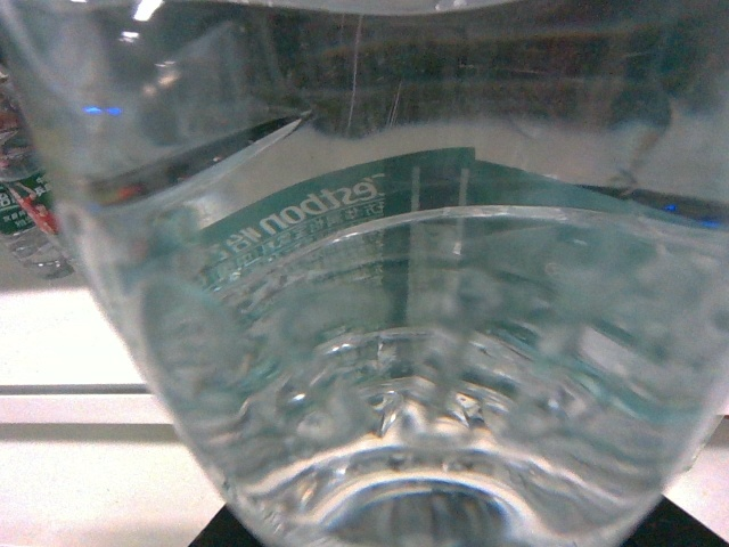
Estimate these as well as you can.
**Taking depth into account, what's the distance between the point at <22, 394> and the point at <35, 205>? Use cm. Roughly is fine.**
approx. 15 cm

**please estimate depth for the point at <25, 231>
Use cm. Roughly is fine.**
approx. 39 cm

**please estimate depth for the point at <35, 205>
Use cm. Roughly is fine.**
approx. 35 cm

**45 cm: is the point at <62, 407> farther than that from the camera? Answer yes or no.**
no

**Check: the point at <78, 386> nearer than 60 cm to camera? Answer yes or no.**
yes

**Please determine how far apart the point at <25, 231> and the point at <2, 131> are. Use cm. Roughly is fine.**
approx. 11 cm

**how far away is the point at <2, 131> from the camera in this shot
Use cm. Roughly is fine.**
approx. 31 cm

